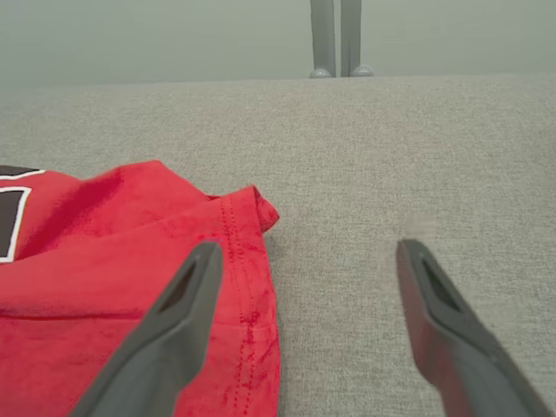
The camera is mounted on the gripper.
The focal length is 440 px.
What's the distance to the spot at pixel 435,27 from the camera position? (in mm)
675

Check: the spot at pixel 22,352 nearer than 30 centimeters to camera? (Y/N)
Y.

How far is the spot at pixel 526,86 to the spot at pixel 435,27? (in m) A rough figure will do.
0.34

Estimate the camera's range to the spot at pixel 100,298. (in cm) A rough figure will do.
18

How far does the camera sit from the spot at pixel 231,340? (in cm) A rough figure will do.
18

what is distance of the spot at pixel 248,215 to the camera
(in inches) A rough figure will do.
8

